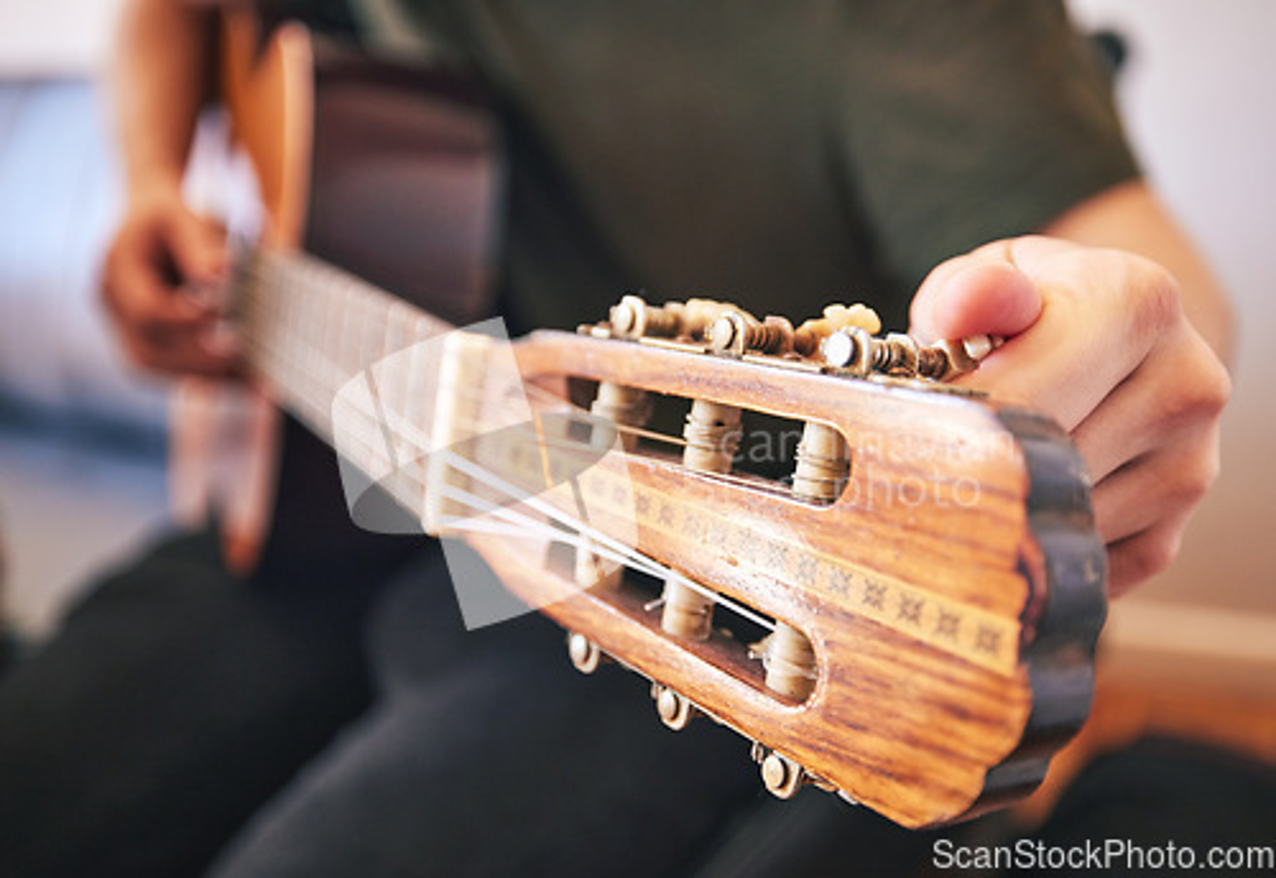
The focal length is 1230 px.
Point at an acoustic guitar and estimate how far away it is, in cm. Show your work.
Position in the image: (669, 532)
Endpoints: (225, 95), (1083, 715)
Span in the image = √((1083 − 225)² + (715 − 95)²) = 1059 px
Physical span ≈ 30.2 cm
Distance from the camera = focal length × physical span / span in the image = 1230 × 30.2 / 1059 = 35.1 cm
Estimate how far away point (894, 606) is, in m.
0.317
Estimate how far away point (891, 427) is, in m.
0.313
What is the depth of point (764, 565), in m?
0.345
